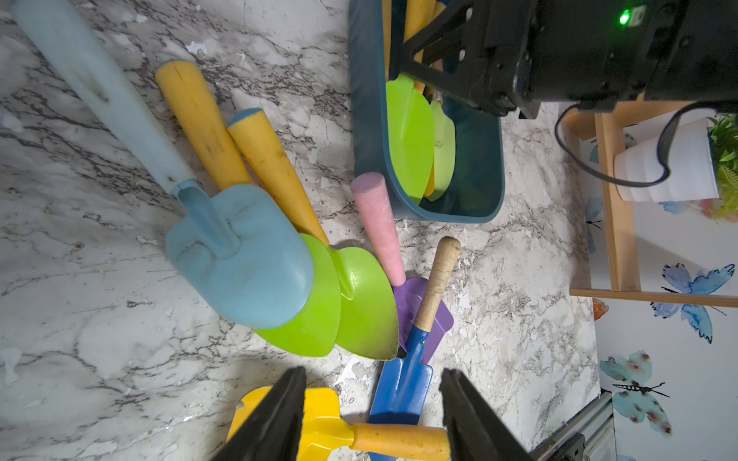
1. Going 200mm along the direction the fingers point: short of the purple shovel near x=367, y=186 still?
nope
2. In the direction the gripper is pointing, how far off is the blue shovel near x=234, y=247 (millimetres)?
roughly 74mm
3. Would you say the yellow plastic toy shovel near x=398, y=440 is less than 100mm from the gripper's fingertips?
nope
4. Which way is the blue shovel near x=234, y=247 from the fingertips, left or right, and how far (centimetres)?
left 8.3cm
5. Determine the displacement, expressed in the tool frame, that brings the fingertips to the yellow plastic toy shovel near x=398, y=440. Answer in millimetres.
right 22mm, down 158mm, forward 60mm
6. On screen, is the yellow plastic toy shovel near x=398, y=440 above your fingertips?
nope
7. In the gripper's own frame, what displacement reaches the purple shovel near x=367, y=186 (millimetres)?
left 3mm, up 35mm, forward 113mm
